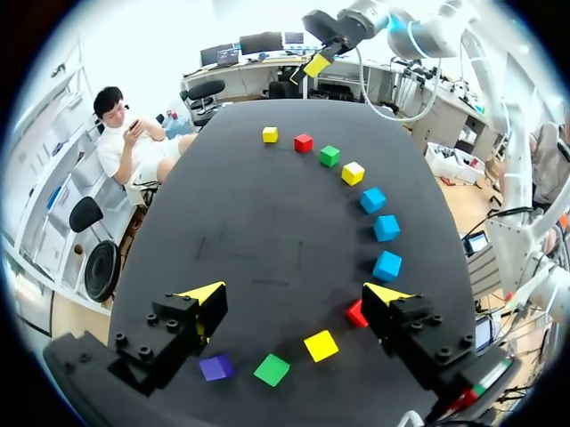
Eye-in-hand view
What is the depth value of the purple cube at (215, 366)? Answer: approximately 157 mm
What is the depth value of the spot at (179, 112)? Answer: approximately 1706 mm
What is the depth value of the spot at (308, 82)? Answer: approximately 1995 mm
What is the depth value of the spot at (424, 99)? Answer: approximately 1322 mm
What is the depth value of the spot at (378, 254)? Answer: approximately 270 mm
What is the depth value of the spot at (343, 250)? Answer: approximately 277 mm
